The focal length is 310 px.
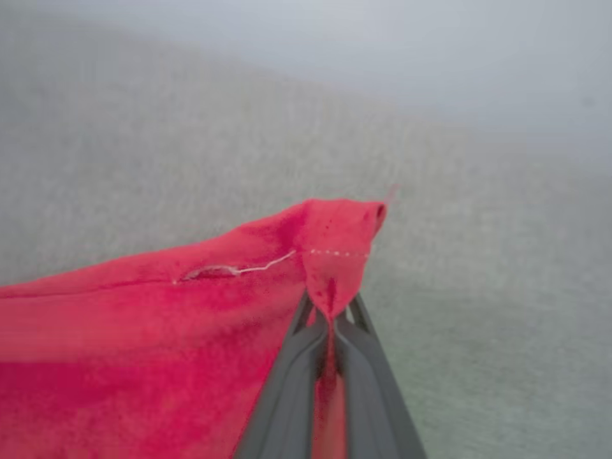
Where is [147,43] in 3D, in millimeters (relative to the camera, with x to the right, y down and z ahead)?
(-134, -157, 268)

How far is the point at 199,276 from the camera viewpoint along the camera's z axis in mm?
182

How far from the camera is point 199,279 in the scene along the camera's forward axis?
0.182 m

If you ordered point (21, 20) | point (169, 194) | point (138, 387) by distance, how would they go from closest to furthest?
point (138, 387) < point (169, 194) < point (21, 20)

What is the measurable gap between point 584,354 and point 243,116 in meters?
0.273

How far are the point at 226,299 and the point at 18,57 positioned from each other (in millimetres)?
285

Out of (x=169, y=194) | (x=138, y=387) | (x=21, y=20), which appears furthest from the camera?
(x=21, y=20)

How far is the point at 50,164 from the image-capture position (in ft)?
0.716

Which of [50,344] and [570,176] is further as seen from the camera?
[570,176]

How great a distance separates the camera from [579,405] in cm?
16.7

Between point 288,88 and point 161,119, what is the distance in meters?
0.098

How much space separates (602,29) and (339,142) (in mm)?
251

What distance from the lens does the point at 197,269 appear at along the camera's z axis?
183mm

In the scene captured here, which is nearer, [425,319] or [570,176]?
[425,319]

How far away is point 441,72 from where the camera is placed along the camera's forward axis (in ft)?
1.079

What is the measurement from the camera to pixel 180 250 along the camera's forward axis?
187mm

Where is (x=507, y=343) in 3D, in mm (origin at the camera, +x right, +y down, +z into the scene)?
(117, 67, 177)

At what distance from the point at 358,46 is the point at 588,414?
1.179 ft

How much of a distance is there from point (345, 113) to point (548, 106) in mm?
250

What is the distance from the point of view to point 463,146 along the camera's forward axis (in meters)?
0.234

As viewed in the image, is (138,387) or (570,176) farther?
(570,176)

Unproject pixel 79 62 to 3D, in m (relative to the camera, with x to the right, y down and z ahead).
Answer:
(-0.184, -0.135, 0.258)

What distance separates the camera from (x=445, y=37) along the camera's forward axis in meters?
0.295
